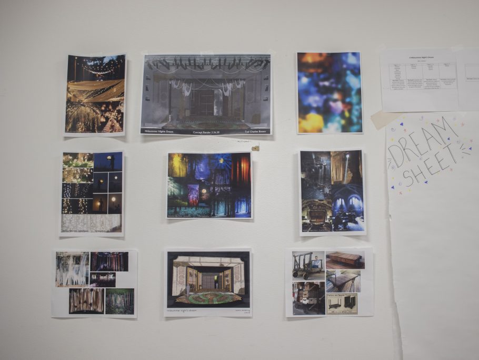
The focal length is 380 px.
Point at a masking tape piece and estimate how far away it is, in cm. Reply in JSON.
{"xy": [383, 118], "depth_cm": 123.5}
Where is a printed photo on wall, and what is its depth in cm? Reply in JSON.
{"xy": [206, 94], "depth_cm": 123.0}
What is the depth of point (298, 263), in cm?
120.4
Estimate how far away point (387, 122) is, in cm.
123.4
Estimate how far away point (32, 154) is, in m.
1.233
